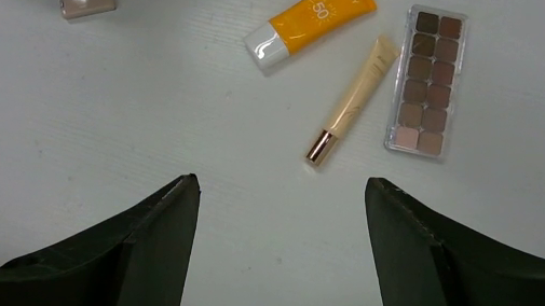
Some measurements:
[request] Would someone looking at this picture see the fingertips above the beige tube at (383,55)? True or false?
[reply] False.
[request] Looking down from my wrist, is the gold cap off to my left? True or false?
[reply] false
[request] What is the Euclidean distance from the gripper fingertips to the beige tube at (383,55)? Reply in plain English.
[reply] Looks like 24.2 centimetres.
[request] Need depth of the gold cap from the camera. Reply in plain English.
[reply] Maybe 35.2 centimetres.
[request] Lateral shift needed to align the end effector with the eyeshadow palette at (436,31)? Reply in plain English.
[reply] Estimate: 13.5 centimetres to the right.
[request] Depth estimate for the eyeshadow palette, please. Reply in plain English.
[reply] I'd say 36.9 centimetres.
